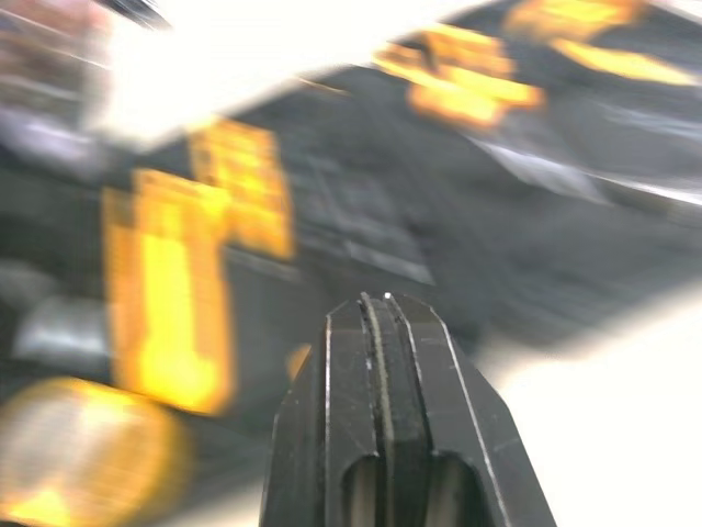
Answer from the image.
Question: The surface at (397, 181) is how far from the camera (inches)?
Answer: 7.7 inches

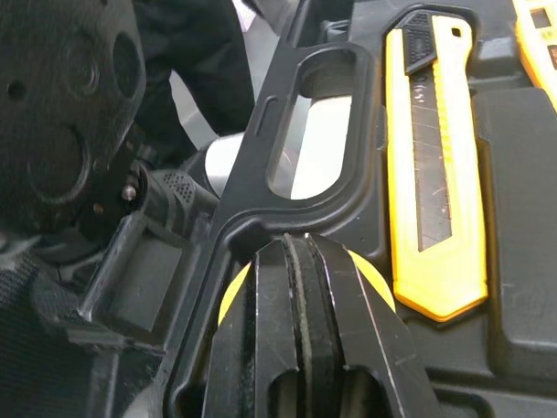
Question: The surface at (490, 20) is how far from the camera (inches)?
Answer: 5.8 inches

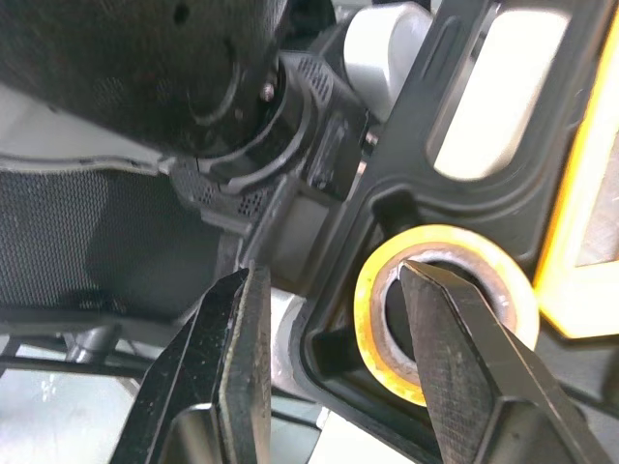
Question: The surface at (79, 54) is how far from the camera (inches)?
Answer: 3.3 inches

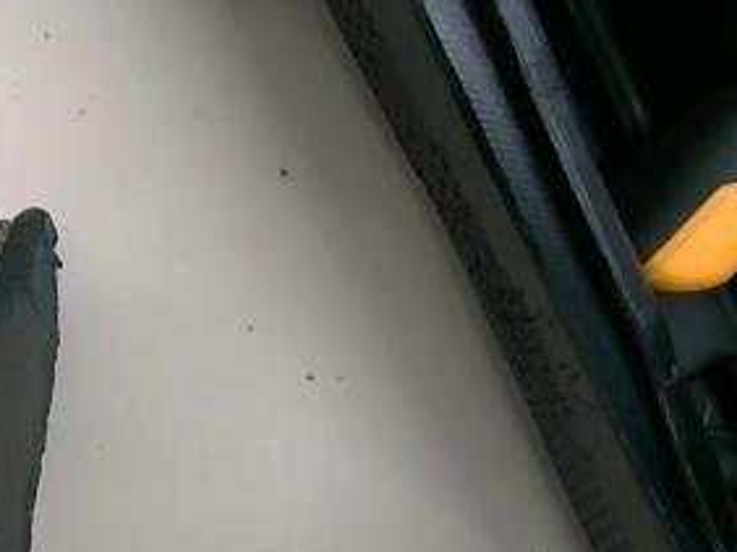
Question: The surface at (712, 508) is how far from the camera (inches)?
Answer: 3.2 inches

